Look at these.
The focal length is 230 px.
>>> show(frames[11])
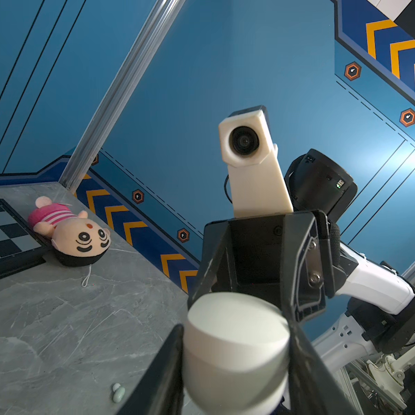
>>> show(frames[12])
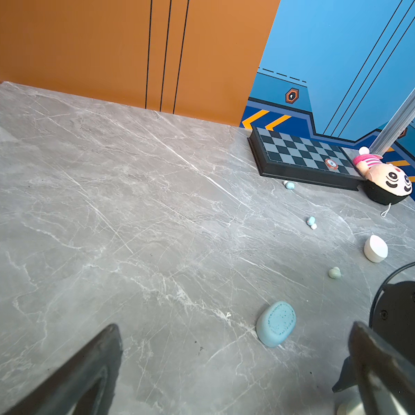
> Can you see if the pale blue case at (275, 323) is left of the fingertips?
No.
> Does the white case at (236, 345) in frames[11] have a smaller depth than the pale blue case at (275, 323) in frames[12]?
Yes.
